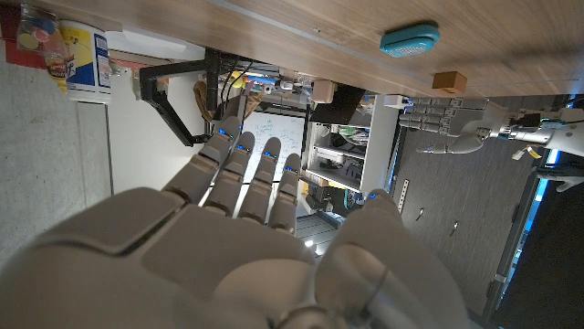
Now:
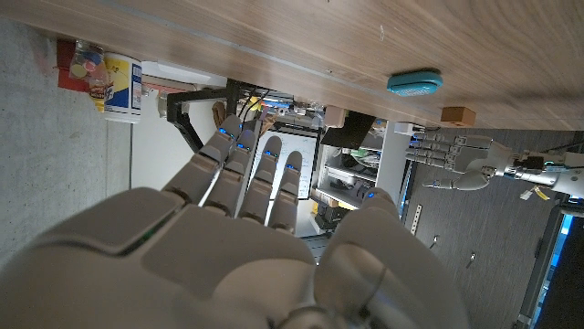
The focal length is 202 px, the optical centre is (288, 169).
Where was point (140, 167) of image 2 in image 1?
[118, 154]
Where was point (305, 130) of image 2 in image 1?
[292, 110]
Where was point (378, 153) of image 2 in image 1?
[366, 131]
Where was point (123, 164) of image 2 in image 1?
[101, 152]
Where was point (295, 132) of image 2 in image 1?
[282, 113]
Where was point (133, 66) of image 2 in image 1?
[96, 36]
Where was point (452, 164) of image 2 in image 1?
[446, 128]
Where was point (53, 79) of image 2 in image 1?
[1, 53]
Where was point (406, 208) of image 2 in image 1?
[394, 184]
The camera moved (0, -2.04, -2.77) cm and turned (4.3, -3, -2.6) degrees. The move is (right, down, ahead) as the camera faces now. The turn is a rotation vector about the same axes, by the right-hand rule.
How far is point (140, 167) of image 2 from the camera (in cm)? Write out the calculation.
Match in image 1: (118, 154)
Lens distortion: small
Without the rotation = (118, 154) rotated by (-4.3, 3, 2.6) degrees = (136, 162)
Disparity in y = 162 − 167 = -5 px, too small to triangulate
Depth by eye ≈ 211.4 cm
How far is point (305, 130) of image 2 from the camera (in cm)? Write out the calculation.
Match in image 1: (292, 110)
Lens distortion: small
Without the rotation = (292, 110) rotated by (-4.3, 3, 2.6) degrees = (305, 126)
Disparity in y = 126 − 130 = -4 px, too small to triangulate
Depth by eye ≈ 254.2 cm
